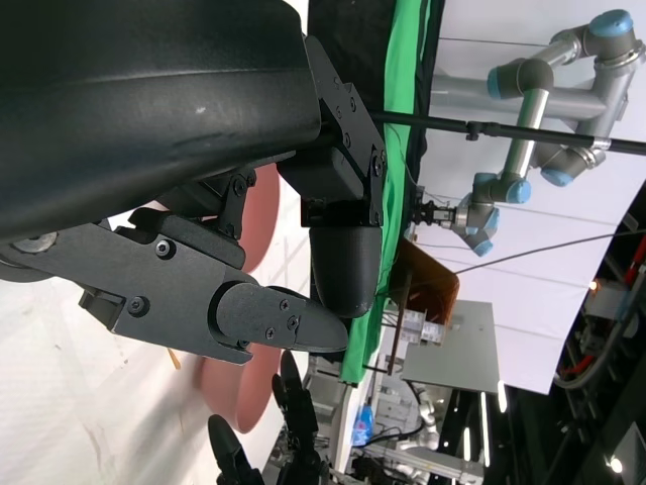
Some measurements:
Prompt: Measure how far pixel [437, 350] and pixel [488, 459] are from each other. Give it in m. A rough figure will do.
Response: Around 4.9 meters.

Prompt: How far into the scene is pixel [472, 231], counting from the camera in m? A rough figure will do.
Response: Around 1.4 meters.

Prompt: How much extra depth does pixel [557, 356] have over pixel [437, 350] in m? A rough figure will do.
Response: Around 0.7 meters.

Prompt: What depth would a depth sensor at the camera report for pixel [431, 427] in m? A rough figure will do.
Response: Around 2.6 meters.

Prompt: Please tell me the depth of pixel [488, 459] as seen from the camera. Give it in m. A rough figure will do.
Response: Around 5.4 meters.

